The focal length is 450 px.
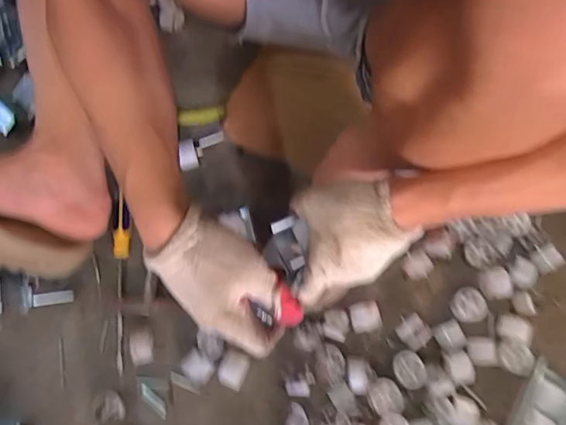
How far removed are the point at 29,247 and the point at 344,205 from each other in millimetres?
373

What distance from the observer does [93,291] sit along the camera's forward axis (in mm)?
571

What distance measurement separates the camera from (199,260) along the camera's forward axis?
0.34 m

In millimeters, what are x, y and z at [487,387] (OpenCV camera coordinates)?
(244, 208, 539)

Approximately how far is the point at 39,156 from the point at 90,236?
0.348 ft

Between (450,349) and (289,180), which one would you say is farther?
(289,180)

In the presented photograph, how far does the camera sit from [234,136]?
0.64m

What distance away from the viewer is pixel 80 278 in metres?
0.57

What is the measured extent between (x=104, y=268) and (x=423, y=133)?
44.2cm

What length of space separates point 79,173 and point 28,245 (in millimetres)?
100

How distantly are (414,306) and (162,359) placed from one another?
0.32 metres

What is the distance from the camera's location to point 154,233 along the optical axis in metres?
0.35

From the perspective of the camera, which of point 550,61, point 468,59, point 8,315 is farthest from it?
point 8,315

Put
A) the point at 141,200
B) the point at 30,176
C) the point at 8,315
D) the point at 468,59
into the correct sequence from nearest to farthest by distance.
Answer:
the point at 468,59 → the point at 141,200 → the point at 30,176 → the point at 8,315

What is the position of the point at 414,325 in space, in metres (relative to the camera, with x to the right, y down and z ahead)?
(0.157, 0.135, 0.540)

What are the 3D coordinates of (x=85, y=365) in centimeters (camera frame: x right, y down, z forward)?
(-23.9, 18.5, 54.7)

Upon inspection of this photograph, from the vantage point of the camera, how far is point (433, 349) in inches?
21.65

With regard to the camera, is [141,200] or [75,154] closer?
[141,200]

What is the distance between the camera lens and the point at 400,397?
520 millimetres

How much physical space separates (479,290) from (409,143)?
0.31 metres

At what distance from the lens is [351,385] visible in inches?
20.40

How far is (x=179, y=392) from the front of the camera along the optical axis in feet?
1.78

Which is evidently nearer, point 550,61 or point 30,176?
point 550,61
